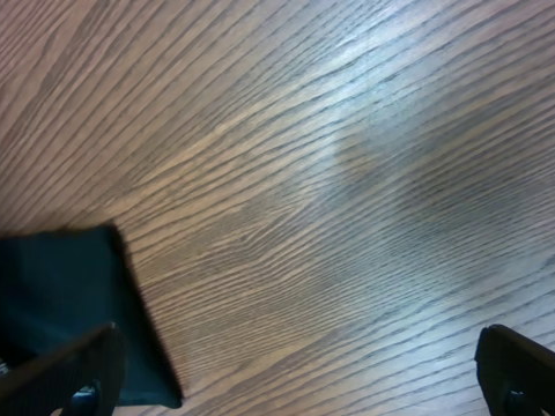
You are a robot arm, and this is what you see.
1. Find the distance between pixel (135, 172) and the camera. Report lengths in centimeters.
approximately 28.5 centimeters
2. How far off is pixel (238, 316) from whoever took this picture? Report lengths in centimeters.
approximately 29.2 centimeters
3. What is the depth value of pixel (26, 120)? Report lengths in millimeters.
approximately 306 millimeters
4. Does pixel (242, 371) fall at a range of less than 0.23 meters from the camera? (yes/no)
no
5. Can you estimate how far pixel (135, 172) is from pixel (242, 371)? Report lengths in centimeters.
approximately 17.8 centimeters
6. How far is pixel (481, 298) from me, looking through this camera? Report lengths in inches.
approximately 8.9 inches
